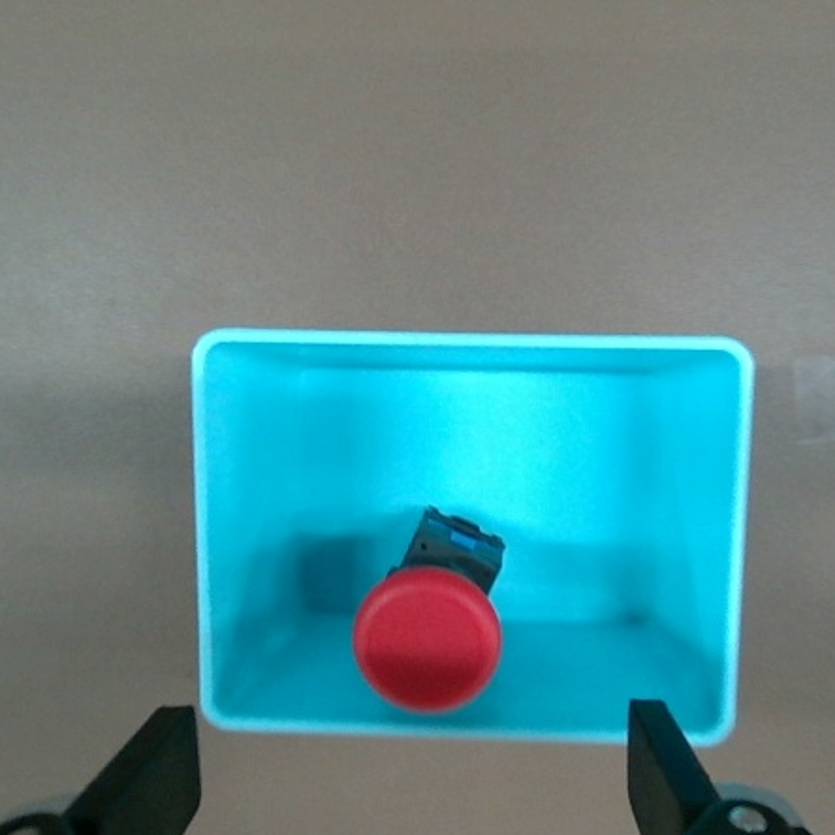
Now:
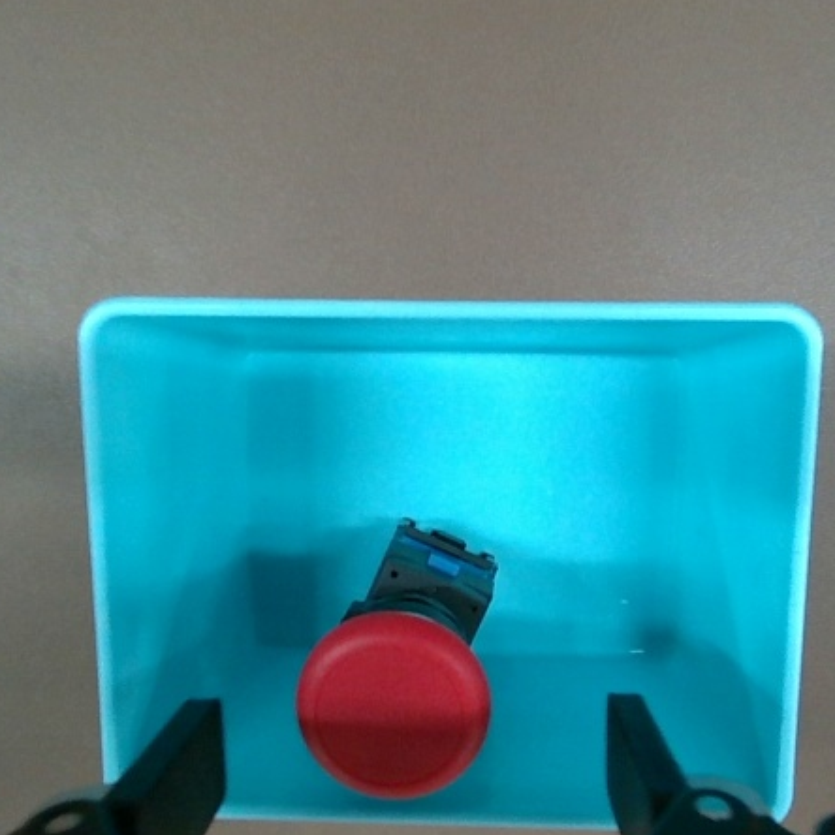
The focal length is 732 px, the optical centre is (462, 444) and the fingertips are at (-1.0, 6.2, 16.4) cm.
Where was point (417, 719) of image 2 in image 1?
[446, 650]
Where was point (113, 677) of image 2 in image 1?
[211, 625]
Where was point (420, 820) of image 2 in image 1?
[444, 733]
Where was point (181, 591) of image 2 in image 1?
[253, 561]
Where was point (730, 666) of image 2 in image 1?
[690, 630]
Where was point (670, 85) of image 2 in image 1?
[647, 156]
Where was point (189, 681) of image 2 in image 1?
[257, 633]
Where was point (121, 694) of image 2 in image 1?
[215, 638]
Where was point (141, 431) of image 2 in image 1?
[232, 432]
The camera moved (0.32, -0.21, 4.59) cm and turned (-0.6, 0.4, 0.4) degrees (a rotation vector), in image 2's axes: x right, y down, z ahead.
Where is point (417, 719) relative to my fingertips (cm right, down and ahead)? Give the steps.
In image 1: (446, 650)
Lens distortion: small
Corrected for the turn = (446, 650) rotated by (0.6, -0.4, -0.4) degrees = (442, 642)
Disparity in y = 642 - 719 = -77 px
Pixels from centre = 642 - 444 = 198 px
Depth = (focal length × move down - pixels from centre × move ahead) / disparity = (732 × (-0.21) - 198 × 4.59) / (-77) = (-153.72 - 908.82) / (-77) = -1062.54 / (-77) = 13.8 cm
Right of the camera = (x - centre x) × depth / focal length = (417 - 462) × 13.8 / 732 = -0.8 cm
Down from the camera = (y - centre y) × depth / focal length = (719 - 444) × 13.8 / 732 = 5.2 cm
Offset = (right, down, depth) - fingertips = (-0.8, 5.2, 13.8) - (-1.0, 6.2, 16.4) = (0.2, -1.0, -2.6) cm
Would closing now pinch that exact spot? maybe
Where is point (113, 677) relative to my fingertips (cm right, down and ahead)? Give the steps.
In image 1: (211, 625)
Lens distortion: small
Corrected for the turn = (211, 625) rotated by (0.6, -0.4, -0.4) degrees = (207, 619)
Disparity in x = 207 - 113 = 94 px
Pixels from centre = 207 - 462 = -255 px
Depth = (focal length × move right - pixels from centre × move ahead) / disparity = (732 × 0.32 - (-255) × 4.59) / 94 = (234.24 - (-1170.45)) / 94 = 1404.69 / 94 = 14.9 cm
Right of the camera = (x - centre x) × depth / focal length = (113 - 462) × 14.9 / 732 = -7.1 cm
Down from the camera = (y - centre y) × depth / focal length = (677 - 444) × 14.9 / 732 = 4.7 cm
Offset = (right, down, depth) - fingertips = (-7.1, 4.7, 14.9) - (-1.0, 6.2, 16.4) = (-6.1, -1.5, -1.5) cm
Would closing now pinch that exact spot? no
